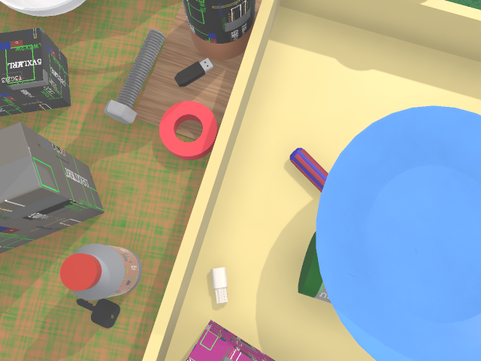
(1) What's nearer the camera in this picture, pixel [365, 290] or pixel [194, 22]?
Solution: pixel [365, 290]
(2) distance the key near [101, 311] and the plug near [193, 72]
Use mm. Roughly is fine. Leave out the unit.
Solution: 280
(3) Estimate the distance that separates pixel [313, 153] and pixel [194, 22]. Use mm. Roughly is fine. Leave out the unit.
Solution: 189
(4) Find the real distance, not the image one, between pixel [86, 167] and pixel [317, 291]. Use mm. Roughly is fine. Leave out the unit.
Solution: 279
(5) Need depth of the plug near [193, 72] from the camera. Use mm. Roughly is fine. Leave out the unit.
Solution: 524
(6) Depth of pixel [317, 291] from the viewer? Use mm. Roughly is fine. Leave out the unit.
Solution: 435
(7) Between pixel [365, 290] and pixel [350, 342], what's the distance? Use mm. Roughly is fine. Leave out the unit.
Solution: 97
